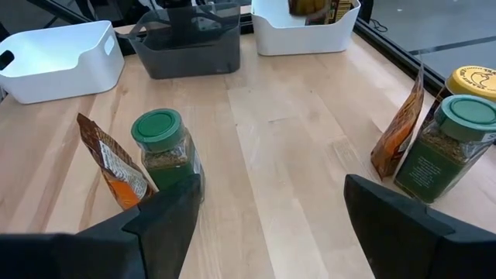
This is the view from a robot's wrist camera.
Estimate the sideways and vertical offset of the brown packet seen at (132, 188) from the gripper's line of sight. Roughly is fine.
Roughly 0.12 m left and 0.06 m down.
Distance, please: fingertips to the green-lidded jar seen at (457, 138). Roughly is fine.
Something like 0.18 m.
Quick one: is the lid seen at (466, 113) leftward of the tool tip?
nope
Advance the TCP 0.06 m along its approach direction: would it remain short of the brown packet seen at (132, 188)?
yep
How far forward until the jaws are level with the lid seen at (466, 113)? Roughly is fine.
Something like 0.10 m.
